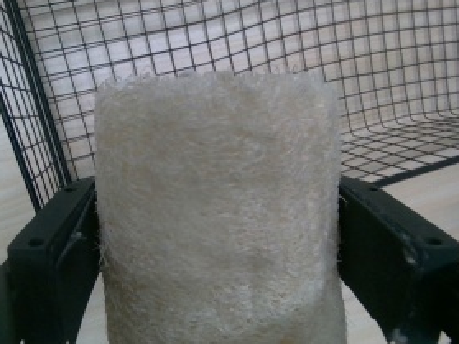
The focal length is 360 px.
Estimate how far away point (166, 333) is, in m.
0.079
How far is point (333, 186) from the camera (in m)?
0.085
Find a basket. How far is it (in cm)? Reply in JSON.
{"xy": [417, 45], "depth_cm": 26.2}
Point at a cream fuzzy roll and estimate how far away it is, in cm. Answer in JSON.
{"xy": [217, 158], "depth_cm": 7.3}
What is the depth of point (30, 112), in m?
0.212
